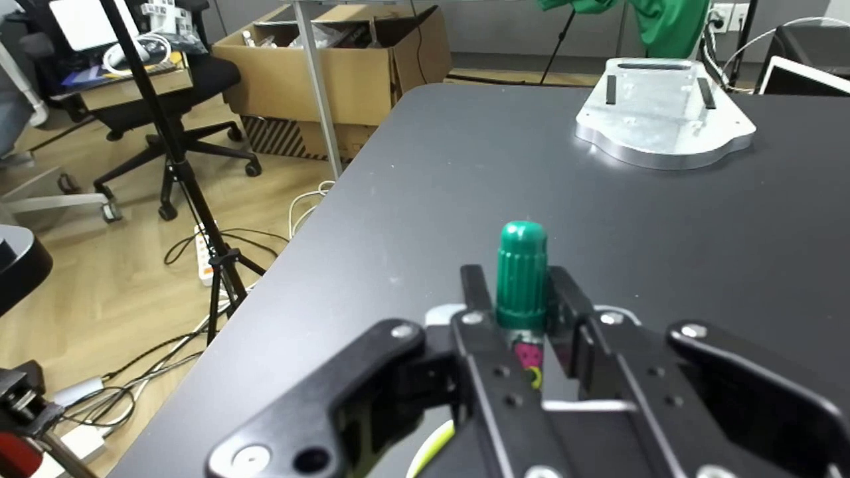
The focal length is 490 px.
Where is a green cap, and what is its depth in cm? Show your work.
Position in the image: (520, 274)
Endpoints: (519, 329), (524, 221)
Size in the image = √((524 − 519)² + (329 − 221)²) = 108 px
True size ≈ 3.5 cm
Distance from the camera = focal length × true size ÷ size in the image = 490 × 3.5 ÷ 108 = 15.9 cm
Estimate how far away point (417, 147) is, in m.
0.603
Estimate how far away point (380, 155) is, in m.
0.594
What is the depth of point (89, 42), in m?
1.560
